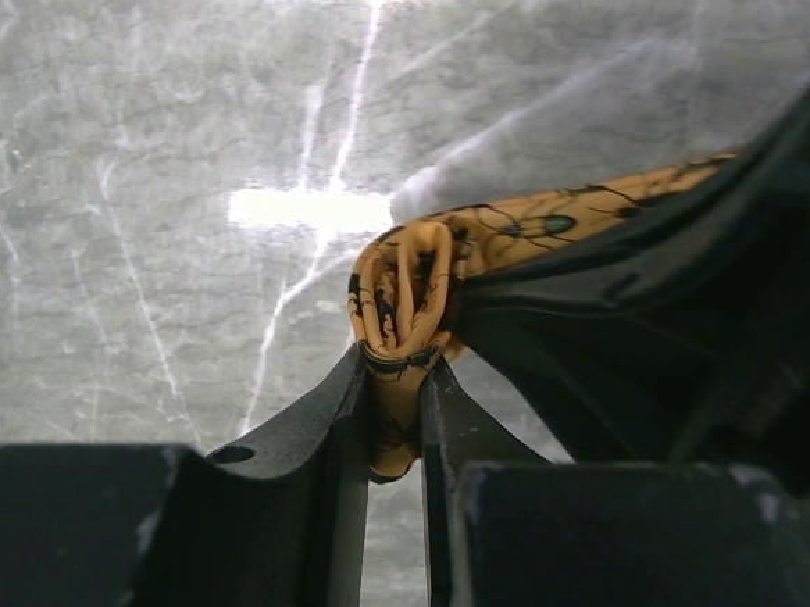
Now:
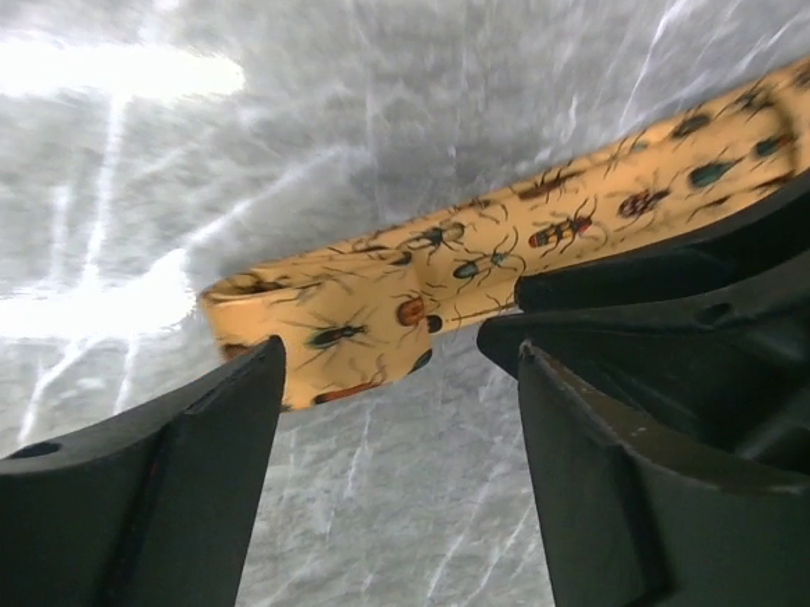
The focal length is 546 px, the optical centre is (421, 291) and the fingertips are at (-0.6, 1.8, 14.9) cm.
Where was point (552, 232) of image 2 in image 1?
out of view
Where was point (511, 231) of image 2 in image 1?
out of view
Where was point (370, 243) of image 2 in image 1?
[668, 187]
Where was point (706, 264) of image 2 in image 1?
out of view
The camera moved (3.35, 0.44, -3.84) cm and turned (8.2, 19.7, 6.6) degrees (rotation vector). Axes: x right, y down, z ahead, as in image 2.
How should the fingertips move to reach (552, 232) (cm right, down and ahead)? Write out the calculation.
Same point in image 1: out of view, so can't triangulate
Depth: about 23.3 cm
Right of the camera = (x - centre x) * depth / focal length = (552 - 421) * 23.3 / 546 = 5.6 cm
Down from the camera = (y - centre y) * depth / focal length = (232 - 291) * 23.3 / 546 = -2.5 cm
Offset = (right, down, depth) - fingertips = (5.6, -2.5, 23.3) - (-0.6, 1.8, 14.9) = (6.2, -4.3, 8.4) cm
Between the fingers? no
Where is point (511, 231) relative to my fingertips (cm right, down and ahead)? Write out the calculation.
Same point in image 1: out of view, so can't triangulate
Depth: about 22.8 cm
Right of the camera = (x - centre x) * depth / focal length = (511 - 421) * 22.8 / 546 = 3.8 cm
Down from the camera = (y - centre y) * depth / focal length = (231 - 291) * 22.8 / 546 = -2.5 cm
Offset = (right, down, depth) - fingertips = (3.8, -2.5, 22.8) - (-0.6, 1.8, 14.9) = (4.4, -4.3, 7.9) cm
Between the fingers? no
